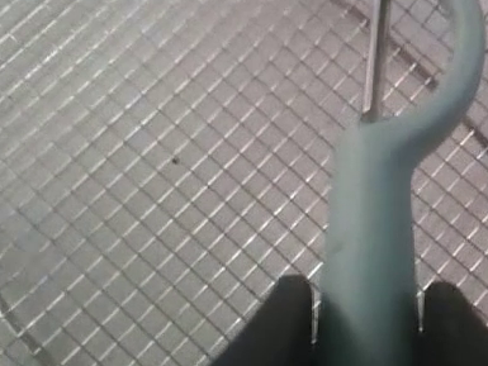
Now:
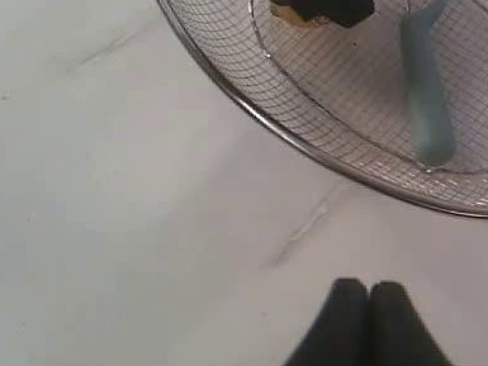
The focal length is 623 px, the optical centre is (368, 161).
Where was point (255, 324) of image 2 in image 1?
out of view
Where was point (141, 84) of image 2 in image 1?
out of view
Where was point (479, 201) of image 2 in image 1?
out of view
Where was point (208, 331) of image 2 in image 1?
out of view
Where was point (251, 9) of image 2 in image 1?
out of view
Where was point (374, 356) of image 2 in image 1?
on the gripper
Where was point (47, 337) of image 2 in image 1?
out of view
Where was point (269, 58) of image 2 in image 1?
out of view
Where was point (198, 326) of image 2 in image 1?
out of view
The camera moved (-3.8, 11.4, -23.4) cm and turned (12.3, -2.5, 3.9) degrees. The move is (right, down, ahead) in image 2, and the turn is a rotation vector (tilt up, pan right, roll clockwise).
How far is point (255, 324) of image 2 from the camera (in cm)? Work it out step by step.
Same point in image 1: out of view, so can't triangulate
Estimated depth ≈ 33.8 cm
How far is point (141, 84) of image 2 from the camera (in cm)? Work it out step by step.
Same point in image 1: out of view, so can't triangulate
Estimated depth ≈ 40.3 cm
